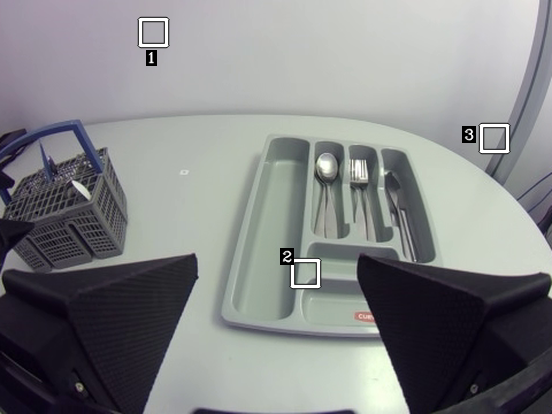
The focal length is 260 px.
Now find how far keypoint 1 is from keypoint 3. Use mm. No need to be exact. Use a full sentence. A string stretched from keypoint 3 to keypoint 1 would measure 1153 millimetres.
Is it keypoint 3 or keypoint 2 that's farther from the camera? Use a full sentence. Comparing how far keypoint 3 and keypoint 2 are from the camera, the farther is keypoint 3.
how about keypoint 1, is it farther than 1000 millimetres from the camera nope
